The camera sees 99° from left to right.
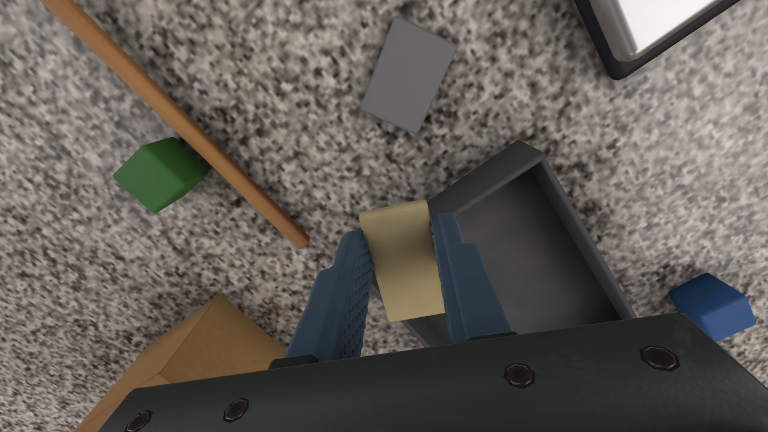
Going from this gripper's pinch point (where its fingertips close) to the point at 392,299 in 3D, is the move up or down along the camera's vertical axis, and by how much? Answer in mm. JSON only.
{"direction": "down", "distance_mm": 28}

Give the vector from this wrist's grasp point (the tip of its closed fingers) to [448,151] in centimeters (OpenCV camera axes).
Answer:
(4.7, -6.6, 12.7)

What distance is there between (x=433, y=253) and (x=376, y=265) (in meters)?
0.026

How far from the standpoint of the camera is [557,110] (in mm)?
266

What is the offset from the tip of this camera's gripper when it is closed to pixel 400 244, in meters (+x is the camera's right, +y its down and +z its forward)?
(0.000, 0.001, -0.005)

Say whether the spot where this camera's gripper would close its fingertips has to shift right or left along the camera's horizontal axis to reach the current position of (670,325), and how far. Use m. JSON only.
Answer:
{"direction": "right", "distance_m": 0.040}

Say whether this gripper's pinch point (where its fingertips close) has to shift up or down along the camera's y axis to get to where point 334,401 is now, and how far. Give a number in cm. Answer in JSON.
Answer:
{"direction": "down", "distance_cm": 2.1}

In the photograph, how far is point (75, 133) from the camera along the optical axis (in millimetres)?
275

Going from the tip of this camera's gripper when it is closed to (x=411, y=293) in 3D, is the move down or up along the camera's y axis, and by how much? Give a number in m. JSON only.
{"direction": "down", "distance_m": 0.025}

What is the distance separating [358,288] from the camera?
0.122 meters

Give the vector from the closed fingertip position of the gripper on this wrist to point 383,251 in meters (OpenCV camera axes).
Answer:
(-0.008, 0.004, -0.004)

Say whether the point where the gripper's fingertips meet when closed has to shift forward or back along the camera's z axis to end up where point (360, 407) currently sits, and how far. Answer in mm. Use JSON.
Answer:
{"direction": "back", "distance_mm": 97}

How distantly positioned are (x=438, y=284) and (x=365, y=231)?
43 millimetres

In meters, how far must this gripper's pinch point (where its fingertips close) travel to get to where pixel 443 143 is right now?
0.150

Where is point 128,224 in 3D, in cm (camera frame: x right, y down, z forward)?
(-23.7, 0.8, 30.8)

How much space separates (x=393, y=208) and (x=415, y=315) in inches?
2.25

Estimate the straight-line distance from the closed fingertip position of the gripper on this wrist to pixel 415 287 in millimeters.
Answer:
23

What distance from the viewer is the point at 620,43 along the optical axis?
21.8cm

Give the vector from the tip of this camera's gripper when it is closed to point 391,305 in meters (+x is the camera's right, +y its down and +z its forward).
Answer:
(-0.004, 0.032, 0.008)

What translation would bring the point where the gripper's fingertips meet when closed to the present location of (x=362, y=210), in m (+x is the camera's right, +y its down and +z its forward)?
(-0.027, -0.017, 0.149)
